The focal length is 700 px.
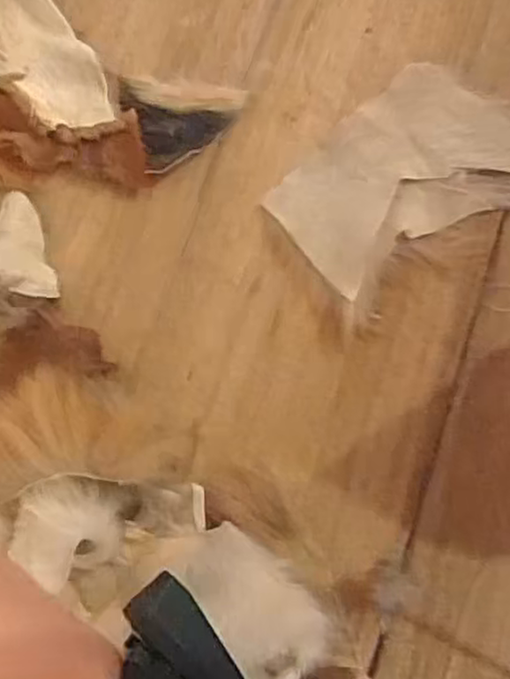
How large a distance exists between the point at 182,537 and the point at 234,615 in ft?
0.178

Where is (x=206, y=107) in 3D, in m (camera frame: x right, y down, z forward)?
(-0.037, -0.181, 0.534)

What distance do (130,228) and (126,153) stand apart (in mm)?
59

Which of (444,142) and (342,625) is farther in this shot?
(444,142)

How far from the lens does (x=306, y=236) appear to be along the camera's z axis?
1.681ft

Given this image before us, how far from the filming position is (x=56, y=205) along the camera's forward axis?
524 mm

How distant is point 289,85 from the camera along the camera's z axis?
0.540 m

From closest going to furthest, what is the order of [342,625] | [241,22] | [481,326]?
[342,625]
[481,326]
[241,22]

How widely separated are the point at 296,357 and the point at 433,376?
0.304 ft

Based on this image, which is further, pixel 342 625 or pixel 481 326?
pixel 481 326

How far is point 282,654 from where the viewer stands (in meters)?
0.439

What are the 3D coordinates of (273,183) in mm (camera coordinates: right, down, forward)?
(13, -117, 522)

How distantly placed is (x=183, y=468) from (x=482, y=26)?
1.317ft

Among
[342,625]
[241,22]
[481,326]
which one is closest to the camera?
[342,625]

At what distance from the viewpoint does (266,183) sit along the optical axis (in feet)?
1.715

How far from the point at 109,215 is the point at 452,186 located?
252 millimetres

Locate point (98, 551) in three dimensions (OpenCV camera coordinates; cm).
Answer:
(-9.0, 12.1, 40.5)

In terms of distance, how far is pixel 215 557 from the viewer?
432mm

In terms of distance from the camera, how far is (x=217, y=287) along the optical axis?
51.5 cm

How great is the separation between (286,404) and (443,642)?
0.572 feet

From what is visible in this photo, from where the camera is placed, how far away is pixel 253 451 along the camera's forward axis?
48.3cm

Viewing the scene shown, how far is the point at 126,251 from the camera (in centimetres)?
52.2

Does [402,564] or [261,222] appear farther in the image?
[261,222]
